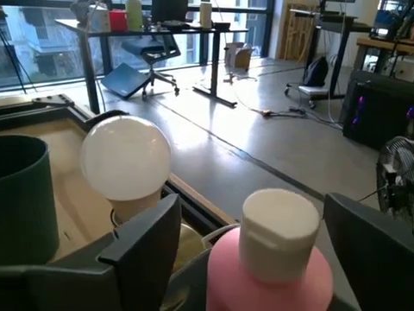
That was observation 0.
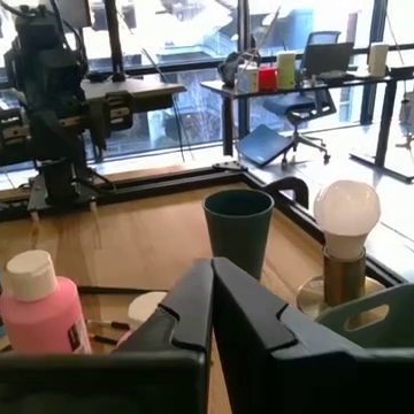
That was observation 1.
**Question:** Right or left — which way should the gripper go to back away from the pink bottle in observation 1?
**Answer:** right

